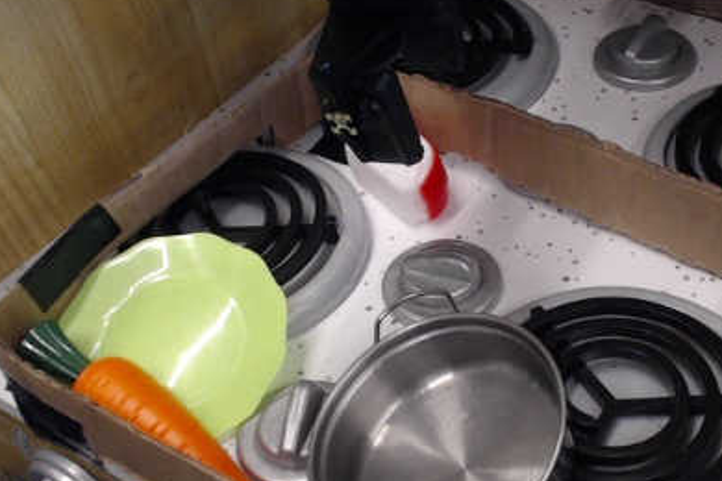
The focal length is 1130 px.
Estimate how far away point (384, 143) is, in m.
0.444
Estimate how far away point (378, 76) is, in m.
0.410
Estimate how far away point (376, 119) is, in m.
0.419
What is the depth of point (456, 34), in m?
0.470
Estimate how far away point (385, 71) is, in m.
0.417
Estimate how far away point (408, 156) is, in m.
0.439
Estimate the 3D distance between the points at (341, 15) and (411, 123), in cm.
4.8
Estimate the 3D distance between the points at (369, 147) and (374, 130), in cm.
1.1
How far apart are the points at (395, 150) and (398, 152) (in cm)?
0.2
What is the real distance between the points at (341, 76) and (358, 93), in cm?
1.6
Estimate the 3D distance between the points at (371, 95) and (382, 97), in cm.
0.4
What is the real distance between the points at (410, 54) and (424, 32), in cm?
1.6
